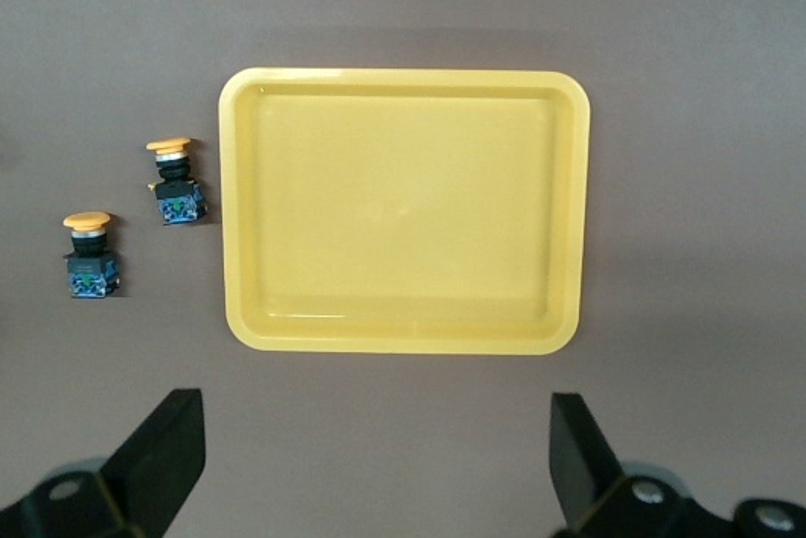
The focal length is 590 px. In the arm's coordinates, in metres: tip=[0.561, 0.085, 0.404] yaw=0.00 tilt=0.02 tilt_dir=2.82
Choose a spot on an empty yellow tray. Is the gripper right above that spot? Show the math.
Empty yellow tray: pixel (404, 206)
Going straight down, the gripper lands at: (416, 208)
Gap right in the picture ≈ -0.011 m
Gap up in the picture ≈ 0.003 m
Picture right, in the arm's axes = (cos(yaw), sin(yaw)) = (cos(0.00), sin(0.00)) = (1.000, 0.000)
Picture up, in the arm's axes = (-sin(yaw), cos(yaw)) = (0.000, 1.000)
Move = gap right × picture right + gap up × picture up = -0.011 × (1.000, 0.000) + 0.003 × (0.000, 1.000) = (-0.011, 0.003) m
New position = tip + move = (0.561, 0.085) + (-0.011, 0.003) = (0.550, 0.088) m
Distance to move = √((-0.011)² + 0.003²) = 0.011 m
Lined up (within 0.02 m)? 0.011 < 0.02, so yes
